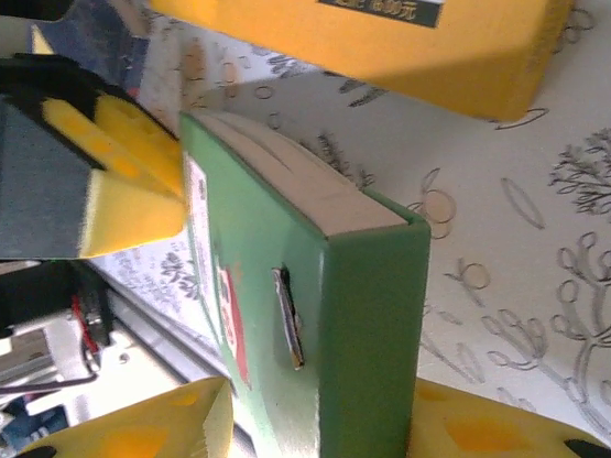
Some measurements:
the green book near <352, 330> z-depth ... 6 cm
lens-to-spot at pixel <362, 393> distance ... 6 cm
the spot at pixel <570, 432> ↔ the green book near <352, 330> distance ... 4 cm
